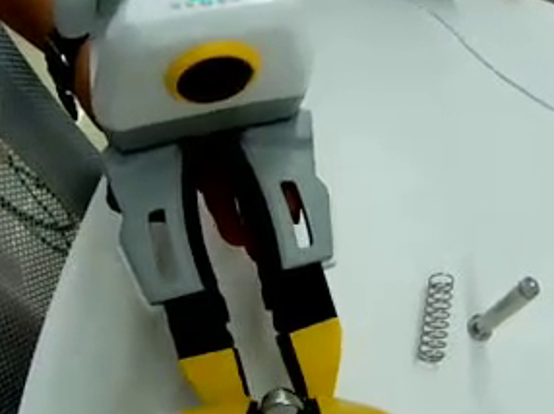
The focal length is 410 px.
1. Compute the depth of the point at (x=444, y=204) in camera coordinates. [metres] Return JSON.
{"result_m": 0.270}
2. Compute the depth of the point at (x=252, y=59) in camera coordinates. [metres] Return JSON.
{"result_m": 0.110}
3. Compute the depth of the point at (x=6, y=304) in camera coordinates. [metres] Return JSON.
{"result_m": 0.243}
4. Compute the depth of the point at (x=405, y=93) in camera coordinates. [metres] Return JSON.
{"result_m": 0.343}
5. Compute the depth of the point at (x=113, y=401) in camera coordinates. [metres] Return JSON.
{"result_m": 0.182}
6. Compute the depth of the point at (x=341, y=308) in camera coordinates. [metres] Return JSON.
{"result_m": 0.221}
